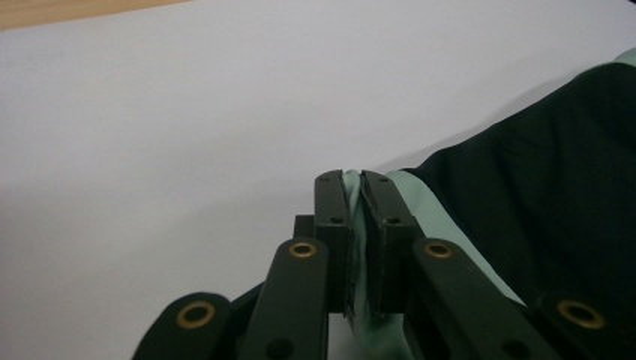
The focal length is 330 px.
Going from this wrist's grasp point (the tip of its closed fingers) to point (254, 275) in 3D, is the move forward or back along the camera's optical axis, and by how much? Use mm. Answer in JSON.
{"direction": "forward", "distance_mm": 30}

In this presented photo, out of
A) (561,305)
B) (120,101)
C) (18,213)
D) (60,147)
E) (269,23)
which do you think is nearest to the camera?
(561,305)

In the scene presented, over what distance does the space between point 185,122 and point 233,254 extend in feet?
0.288

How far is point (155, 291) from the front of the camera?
0.133 m

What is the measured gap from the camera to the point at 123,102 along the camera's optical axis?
19.1 cm

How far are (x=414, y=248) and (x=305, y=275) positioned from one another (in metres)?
0.025

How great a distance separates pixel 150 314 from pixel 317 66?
185 mm

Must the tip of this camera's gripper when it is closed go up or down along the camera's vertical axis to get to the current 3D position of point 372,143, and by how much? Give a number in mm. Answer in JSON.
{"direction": "up", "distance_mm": 29}

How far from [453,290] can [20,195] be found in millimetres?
187

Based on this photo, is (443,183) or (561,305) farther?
(443,183)

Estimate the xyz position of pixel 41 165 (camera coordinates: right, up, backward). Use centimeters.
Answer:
(-13.7, 0.7, -16.0)

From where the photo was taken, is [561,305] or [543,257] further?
[543,257]

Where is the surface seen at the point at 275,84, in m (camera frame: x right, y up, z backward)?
(-0.028, 0.063, -0.217)

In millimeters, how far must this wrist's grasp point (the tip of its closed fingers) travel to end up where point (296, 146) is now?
83

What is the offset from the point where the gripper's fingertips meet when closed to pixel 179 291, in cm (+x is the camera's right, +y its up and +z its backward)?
(-6.8, -4.0, -2.2)

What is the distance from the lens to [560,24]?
0.329m

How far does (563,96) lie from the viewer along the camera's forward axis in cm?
22.9

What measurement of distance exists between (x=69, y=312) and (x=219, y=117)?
11.8 centimetres

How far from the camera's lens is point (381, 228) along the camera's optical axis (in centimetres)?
7.8

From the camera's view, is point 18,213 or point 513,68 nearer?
point 18,213

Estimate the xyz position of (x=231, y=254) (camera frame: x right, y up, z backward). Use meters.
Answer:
(-0.038, -0.034, -0.147)

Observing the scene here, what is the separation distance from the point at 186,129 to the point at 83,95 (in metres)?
0.067

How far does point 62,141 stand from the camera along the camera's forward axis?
0.170m

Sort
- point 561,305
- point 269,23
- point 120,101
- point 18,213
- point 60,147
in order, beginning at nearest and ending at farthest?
point 561,305 < point 18,213 < point 60,147 < point 120,101 < point 269,23

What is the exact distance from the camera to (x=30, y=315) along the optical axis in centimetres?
12.3

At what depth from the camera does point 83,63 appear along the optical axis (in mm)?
205

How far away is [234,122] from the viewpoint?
0.193 m
